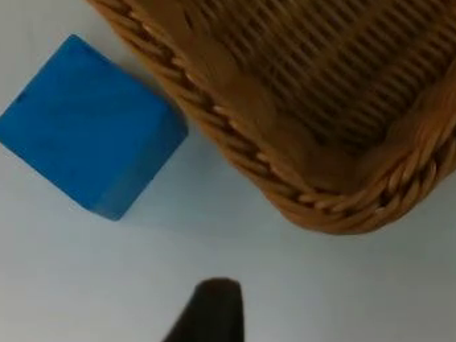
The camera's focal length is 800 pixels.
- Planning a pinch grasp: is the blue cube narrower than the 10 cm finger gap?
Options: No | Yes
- Yes
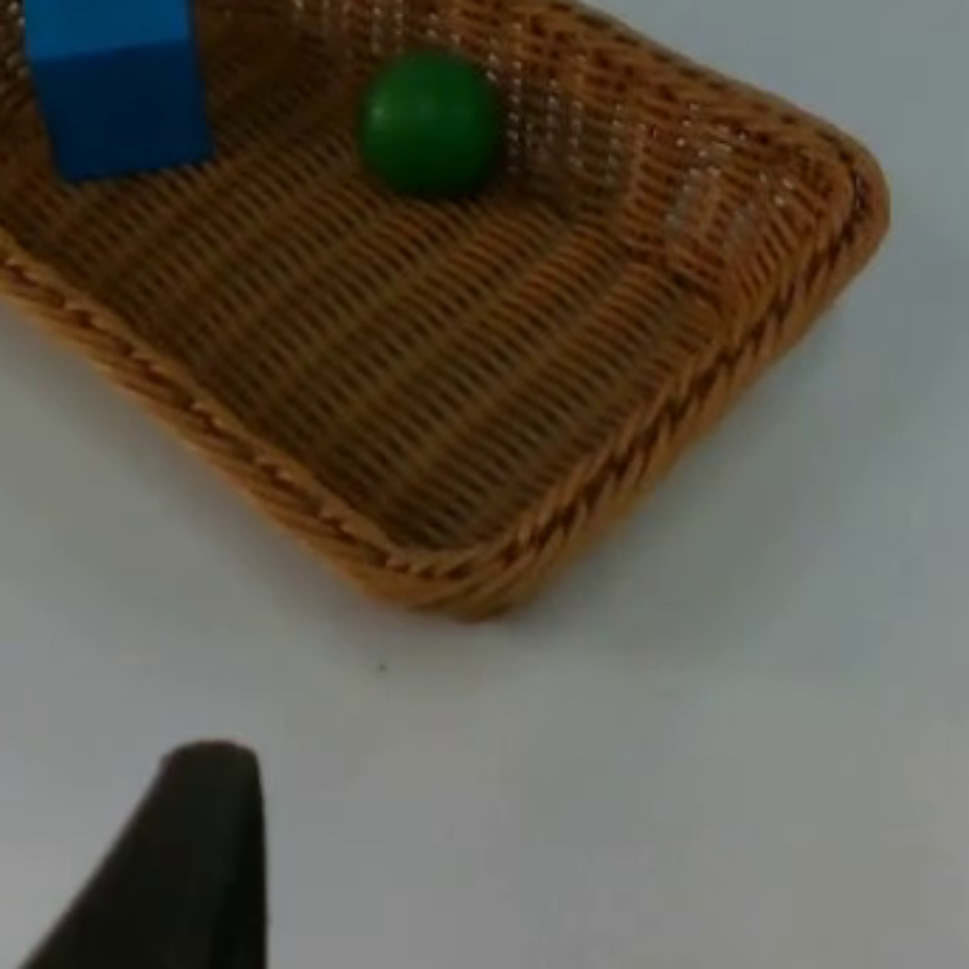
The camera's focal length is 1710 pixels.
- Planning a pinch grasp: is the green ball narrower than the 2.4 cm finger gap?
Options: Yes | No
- No
